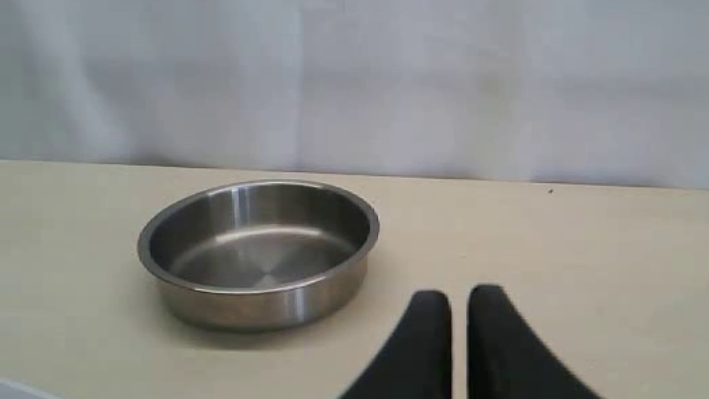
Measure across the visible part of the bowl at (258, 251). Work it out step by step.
Actual size: about 16.0 cm
Edge pixels: (142, 262), (371, 250)
Size in the image = sqrt((371 - 142)^2 + (262 - 250)^2) = 229 px
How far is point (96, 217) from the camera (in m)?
0.619
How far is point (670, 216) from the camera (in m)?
0.664
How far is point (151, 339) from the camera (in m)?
0.462
